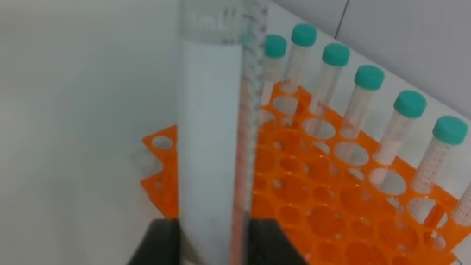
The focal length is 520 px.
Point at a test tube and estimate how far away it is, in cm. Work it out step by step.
Pixel: (304, 34)
Opposite edges: (292, 93), (306, 24)
Size in pixels = sqrt((306 - 292)**2 + (93 - 24)**2) = 70 px
Actual size ~ 6.7 cm
Distance from the camera = focal length * actual size / size in pixels = 520 * 6.7 / 70 = 49.8 cm
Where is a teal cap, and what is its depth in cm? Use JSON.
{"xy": [450, 129], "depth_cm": 37.4}
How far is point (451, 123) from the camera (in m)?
0.378
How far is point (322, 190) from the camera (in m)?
0.409
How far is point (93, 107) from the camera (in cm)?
53.1
